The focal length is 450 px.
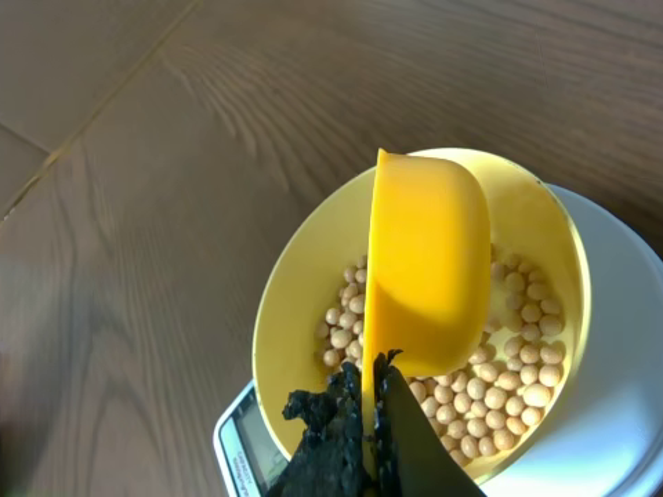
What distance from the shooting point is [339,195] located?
18.5 cm

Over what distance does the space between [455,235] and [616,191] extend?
0.481ft

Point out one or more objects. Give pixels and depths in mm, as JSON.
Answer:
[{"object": "bright yellow scoop", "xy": [427, 262], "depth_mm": 101}, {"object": "bowl", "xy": [283, 298], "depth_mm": 185}]

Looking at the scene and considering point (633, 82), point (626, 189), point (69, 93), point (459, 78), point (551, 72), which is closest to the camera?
point (626, 189)

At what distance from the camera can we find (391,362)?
10.2 cm

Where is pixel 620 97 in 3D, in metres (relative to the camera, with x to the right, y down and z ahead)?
(0.151, -0.079, 0.224)

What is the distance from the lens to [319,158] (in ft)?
1.150

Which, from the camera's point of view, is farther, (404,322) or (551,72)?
(551,72)

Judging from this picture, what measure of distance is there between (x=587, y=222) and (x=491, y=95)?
0.144m

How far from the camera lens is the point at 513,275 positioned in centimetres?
16.5

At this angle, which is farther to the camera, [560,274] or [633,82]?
[633,82]

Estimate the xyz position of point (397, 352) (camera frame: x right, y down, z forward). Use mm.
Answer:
(14, 22, 95)

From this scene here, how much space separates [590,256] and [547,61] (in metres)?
0.164

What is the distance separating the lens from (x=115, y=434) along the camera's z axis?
0.335 meters

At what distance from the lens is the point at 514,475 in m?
0.141

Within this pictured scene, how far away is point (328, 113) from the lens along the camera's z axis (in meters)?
0.375

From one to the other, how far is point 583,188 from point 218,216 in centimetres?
28.7

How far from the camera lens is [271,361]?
171 mm
